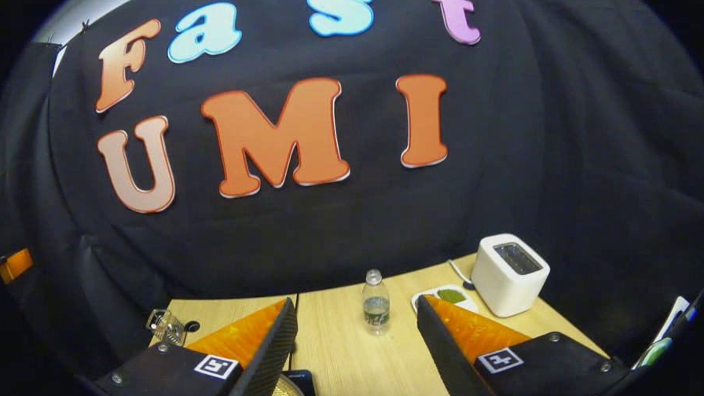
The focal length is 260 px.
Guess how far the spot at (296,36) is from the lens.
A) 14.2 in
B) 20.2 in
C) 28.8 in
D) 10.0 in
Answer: B
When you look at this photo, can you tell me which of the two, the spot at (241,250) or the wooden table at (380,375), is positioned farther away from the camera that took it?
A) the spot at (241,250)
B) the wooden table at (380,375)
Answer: A
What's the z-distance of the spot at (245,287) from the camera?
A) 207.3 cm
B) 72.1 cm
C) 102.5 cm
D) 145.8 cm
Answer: B
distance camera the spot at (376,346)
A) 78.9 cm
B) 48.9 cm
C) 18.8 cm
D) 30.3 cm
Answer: B
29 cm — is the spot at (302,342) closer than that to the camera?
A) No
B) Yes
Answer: A
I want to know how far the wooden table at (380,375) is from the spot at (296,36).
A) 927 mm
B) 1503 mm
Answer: A
